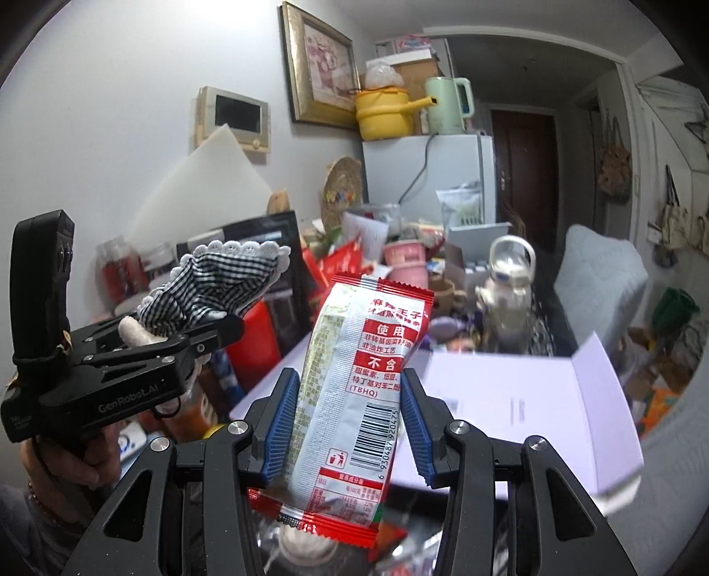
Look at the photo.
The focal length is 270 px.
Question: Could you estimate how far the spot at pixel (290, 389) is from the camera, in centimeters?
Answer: Estimated at 10.3 centimeters.

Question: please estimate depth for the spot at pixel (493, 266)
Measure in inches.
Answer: Somewhere near 18.0 inches.

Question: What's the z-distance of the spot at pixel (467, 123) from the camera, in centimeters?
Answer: About 85.9 centimeters from the camera.

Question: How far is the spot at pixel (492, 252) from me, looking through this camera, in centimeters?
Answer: Maybe 47.3 centimeters.

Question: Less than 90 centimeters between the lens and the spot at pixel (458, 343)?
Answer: yes

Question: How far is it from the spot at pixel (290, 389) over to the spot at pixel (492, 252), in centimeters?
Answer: Around 49.4 centimeters.

